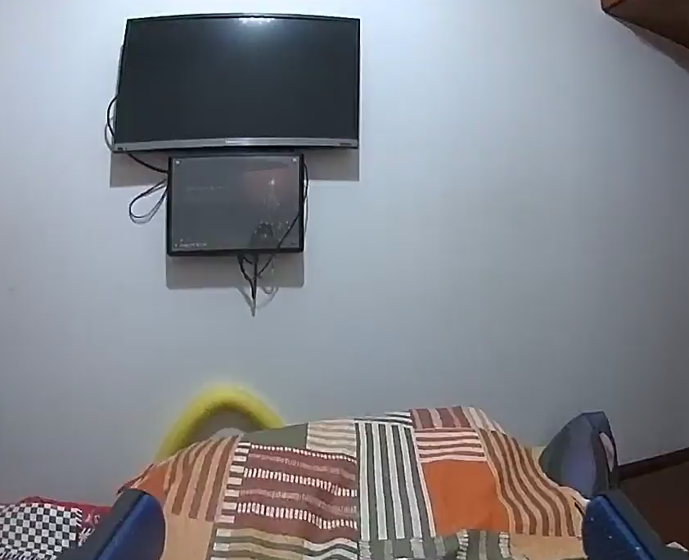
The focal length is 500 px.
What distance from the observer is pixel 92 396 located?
1.399 metres

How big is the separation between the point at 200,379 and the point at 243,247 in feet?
1.387

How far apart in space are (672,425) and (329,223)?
180.0 centimetres

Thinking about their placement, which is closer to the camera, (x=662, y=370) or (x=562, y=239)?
(x=562, y=239)

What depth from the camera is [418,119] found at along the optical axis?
1585 mm

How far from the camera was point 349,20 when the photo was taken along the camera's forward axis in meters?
1.455

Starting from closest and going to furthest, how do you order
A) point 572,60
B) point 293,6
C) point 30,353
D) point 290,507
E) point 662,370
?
point 290,507
point 30,353
point 293,6
point 572,60
point 662,370

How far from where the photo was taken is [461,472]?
0.751 metres

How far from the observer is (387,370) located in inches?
62.65

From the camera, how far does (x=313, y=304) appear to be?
153.7 cm

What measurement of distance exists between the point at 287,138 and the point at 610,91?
1322 mm

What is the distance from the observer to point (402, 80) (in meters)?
1.568

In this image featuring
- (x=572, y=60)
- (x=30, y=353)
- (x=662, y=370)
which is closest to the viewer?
(x=30, y=353)

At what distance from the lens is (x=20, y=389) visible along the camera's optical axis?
1.344 meters

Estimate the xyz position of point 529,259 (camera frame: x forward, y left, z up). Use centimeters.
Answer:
(168.4, -64.6, 8.2)

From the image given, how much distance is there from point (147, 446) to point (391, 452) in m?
0.972

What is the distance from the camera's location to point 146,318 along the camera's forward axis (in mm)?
1433

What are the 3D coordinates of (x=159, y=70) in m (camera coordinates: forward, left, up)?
(1.343, 0.551, 0.636)

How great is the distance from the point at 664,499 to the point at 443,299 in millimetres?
1333

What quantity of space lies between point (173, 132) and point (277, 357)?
74.7 cm

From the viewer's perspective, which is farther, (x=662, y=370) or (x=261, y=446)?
(x=662, y=370)

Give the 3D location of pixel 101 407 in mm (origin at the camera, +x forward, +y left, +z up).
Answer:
(1406, 764, -372)

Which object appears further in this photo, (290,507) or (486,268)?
(486,268)
